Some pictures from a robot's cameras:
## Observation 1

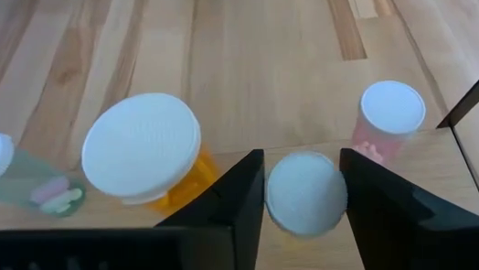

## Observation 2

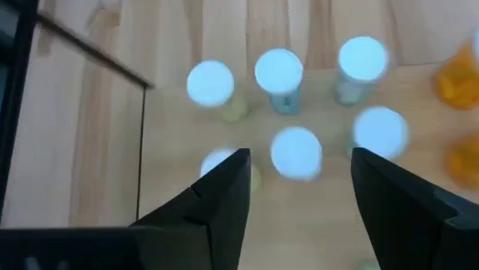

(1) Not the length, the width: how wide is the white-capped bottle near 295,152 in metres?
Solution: About 0.027 m
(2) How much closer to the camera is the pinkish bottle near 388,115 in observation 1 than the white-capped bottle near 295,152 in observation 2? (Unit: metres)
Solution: 0.033 m
